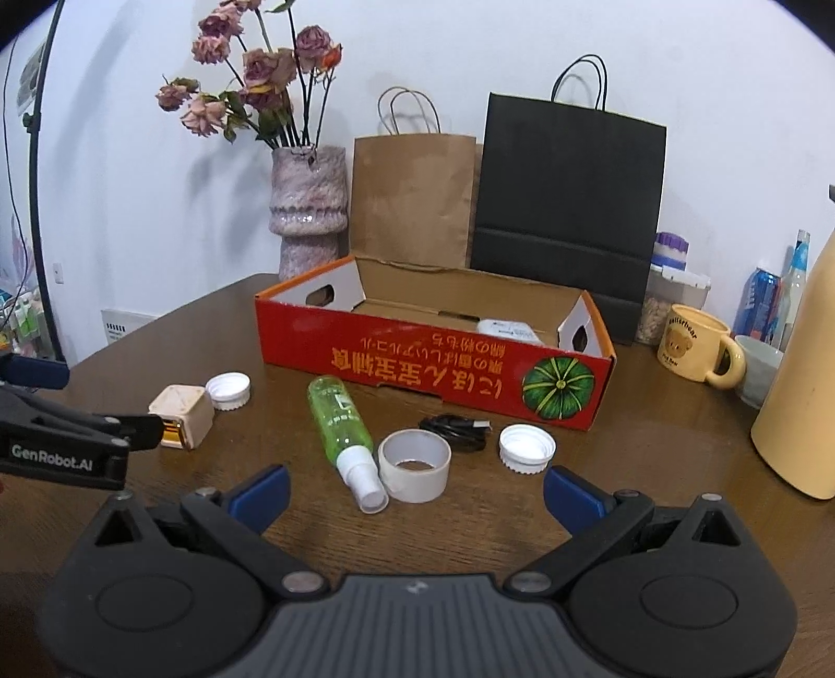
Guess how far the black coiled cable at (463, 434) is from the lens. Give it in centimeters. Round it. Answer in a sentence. It's 28 cm away.
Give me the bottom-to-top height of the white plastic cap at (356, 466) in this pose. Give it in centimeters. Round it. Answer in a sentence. It stands 3 cm high.
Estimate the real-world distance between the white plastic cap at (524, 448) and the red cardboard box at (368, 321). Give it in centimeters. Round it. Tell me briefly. Straight line: 16 cm.
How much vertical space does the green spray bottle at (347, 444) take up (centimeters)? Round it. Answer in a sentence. It stands 3 cm high.
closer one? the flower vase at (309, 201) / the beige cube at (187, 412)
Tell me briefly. The beige cube, by the look of it.
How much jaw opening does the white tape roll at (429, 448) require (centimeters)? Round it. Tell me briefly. Around 4 cm across.
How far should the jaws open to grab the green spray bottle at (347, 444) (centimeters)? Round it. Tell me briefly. Roughly 3 cm.
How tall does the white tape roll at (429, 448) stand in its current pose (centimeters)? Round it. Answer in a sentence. It's 3 cm tall.
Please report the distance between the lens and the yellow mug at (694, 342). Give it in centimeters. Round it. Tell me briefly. Estimated at 41 cm.
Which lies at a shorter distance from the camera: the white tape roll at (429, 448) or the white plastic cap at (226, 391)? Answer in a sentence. The white tape roll is in front.
